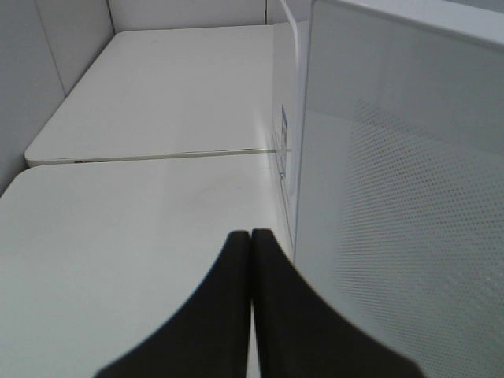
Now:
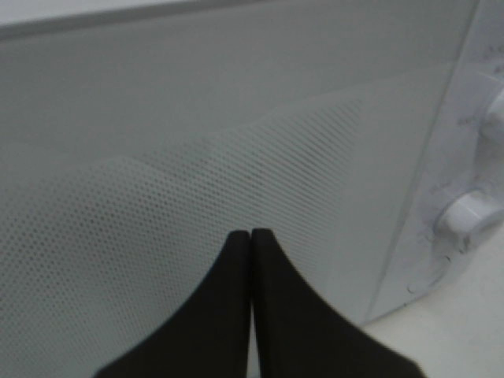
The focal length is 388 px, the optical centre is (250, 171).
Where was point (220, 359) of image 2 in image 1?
on the gripper
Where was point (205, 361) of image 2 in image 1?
on the gripper
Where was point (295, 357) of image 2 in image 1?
on the gripper
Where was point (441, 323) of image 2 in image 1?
out of view
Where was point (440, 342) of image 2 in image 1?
out of view
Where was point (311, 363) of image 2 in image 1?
on the gripper
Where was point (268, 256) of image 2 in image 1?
on the gripper
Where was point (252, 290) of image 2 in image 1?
on the gripper
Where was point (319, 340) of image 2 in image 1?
on the gripper
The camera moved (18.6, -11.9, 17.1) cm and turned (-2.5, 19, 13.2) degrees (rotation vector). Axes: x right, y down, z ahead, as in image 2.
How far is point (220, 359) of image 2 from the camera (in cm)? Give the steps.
Same point in image 1: it moves with the camera, so can't triangulate
Estimated depth ≈ 6.0 cm
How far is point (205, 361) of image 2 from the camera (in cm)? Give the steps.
Same point in image 1: it moves with the camera, so can't triangulate
Estimated depth ≈ 6.0 cm
